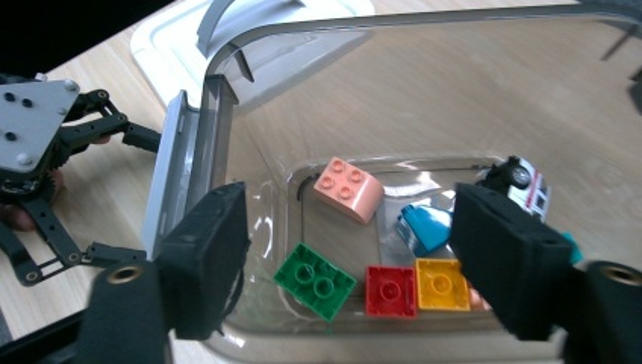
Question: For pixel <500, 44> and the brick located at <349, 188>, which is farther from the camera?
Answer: The brick located at <349, 188> is farther.

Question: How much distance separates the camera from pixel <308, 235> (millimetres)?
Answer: 262 millimetres.

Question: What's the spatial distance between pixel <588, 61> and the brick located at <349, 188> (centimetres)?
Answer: Best guess: 16.3 centimetres.

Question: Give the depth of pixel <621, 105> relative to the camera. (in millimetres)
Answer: About 183 millimetres.

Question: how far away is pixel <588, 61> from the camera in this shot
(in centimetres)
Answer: It's about 18.8 centimetres away.

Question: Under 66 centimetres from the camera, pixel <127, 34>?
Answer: Yes

